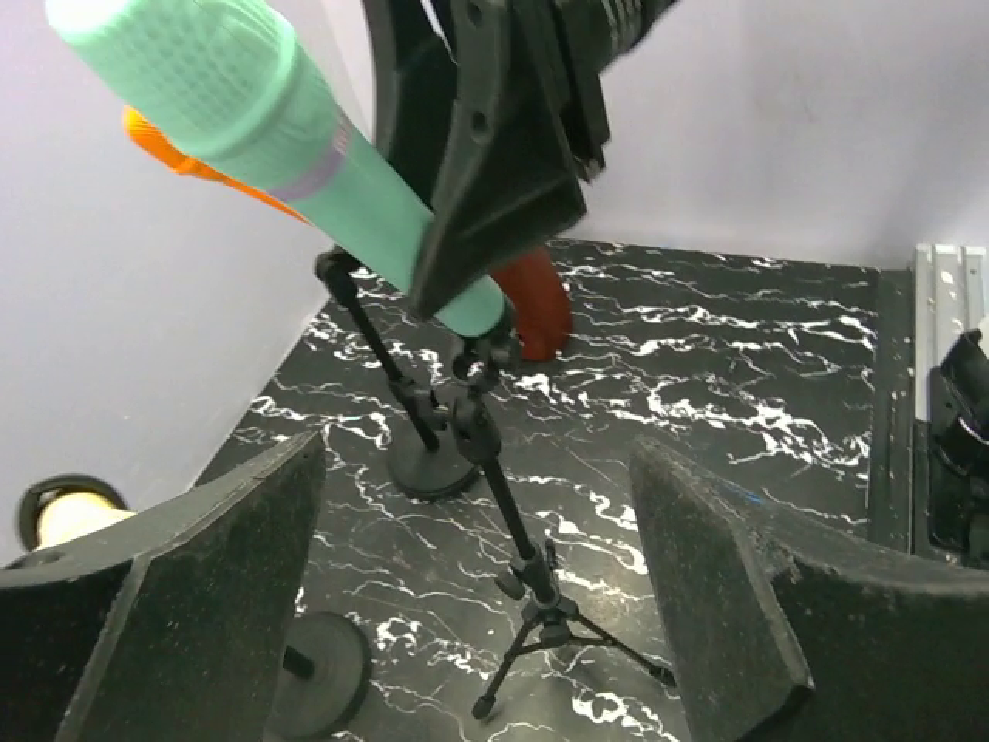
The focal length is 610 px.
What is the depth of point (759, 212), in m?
0.751
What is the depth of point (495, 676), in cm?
48.1
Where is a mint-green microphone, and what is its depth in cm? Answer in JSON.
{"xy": [218, 73], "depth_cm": 14.3}
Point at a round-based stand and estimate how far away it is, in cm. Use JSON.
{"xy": [325, 679], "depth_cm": 53.7}
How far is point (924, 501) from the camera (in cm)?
54.1
